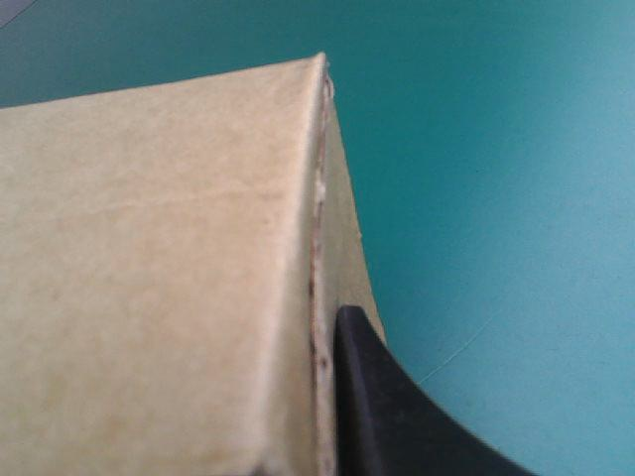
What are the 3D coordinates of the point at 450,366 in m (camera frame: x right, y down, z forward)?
(0.065, 0.074, 0.240)

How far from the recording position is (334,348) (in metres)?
0.10

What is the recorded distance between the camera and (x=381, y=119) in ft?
1.16

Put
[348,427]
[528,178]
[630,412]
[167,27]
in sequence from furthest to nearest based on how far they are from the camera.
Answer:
[167,27], [528,178], [630,412], [348,427]

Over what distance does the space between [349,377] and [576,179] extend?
238mm

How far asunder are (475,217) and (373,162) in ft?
0.27

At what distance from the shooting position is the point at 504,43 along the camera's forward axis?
1.167 ft

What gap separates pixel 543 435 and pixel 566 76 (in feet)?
0.73

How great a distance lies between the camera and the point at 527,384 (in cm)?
22.7

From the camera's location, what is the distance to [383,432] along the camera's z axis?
0.07 m

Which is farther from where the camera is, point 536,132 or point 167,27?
point 167,27

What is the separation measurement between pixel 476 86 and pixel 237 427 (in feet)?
1.06

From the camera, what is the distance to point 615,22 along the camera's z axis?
33.0cm

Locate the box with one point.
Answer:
[149, 248]

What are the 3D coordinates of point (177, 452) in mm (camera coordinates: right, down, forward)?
(-17, 30, 62)

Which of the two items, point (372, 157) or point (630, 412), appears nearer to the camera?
point (630, 412)

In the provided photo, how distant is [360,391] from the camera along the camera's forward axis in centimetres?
8.2

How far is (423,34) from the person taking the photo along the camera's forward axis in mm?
392
